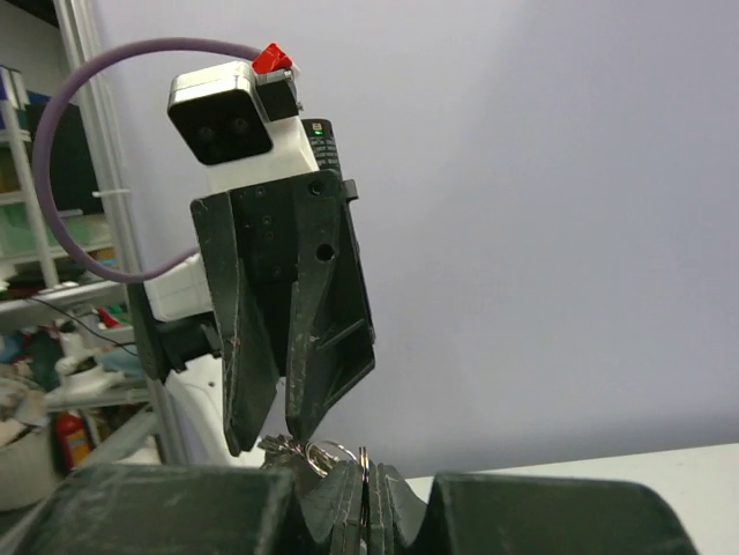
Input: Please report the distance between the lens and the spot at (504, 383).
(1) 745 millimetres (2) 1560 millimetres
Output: (1) 745 millimetres
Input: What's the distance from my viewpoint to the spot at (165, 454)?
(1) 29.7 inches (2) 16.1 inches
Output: (1) 29.7 inches
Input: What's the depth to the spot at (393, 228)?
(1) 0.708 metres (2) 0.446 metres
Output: (1) 0.708 metres
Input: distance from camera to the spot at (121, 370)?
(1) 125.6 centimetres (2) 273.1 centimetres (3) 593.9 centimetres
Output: (1) 125.6 centimetres
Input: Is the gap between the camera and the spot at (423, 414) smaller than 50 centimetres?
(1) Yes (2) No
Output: (2) No
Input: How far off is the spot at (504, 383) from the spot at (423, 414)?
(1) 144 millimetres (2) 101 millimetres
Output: (1) 144 millimetres
